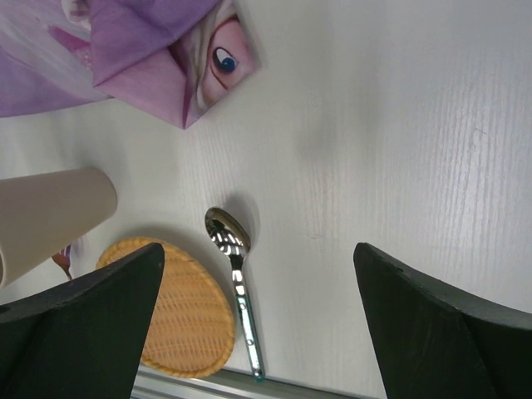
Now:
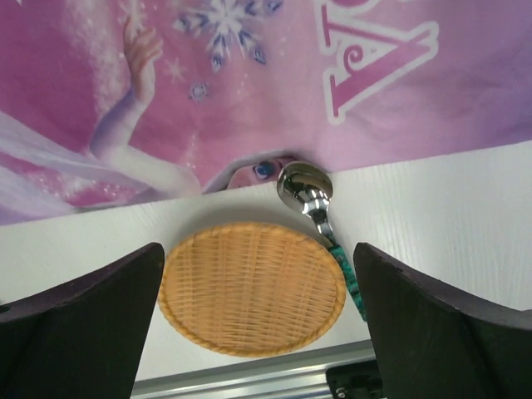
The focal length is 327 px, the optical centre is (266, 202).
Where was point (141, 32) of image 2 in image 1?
out of view
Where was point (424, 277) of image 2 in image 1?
on the gripper
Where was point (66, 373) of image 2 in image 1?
on the gripper
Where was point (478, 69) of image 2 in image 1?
out of view
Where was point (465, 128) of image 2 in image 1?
out of view
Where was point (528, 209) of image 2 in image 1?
out of view
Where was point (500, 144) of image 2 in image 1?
out of view
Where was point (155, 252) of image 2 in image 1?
on the gripper
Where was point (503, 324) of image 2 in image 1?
on the gripper
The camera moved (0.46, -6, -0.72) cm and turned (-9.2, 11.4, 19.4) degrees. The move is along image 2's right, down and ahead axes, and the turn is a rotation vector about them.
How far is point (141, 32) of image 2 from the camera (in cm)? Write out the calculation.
In image 1: out of view, so can't triangulate
Estimated depth: about 19.9 cm
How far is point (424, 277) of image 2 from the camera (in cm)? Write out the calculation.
In image 1: it moves with the camera, so can't triangulate
Estimated depth: about 10.2 cm
